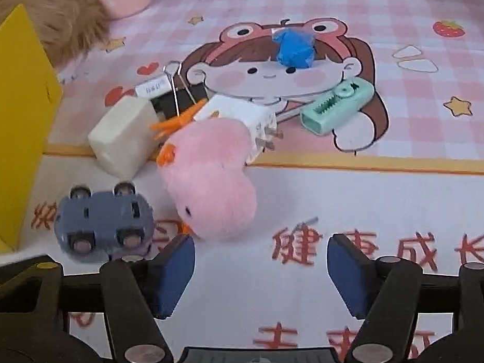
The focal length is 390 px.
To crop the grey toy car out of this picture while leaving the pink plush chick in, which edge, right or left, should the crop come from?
Left.

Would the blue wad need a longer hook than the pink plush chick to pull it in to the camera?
Yes.

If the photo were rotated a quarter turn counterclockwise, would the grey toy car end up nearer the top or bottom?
Bottom.

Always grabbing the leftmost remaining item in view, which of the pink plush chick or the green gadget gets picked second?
The green gadget.

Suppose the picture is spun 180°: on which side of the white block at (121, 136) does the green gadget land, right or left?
Left.

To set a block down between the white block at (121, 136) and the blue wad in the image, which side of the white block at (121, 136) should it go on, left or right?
Right.

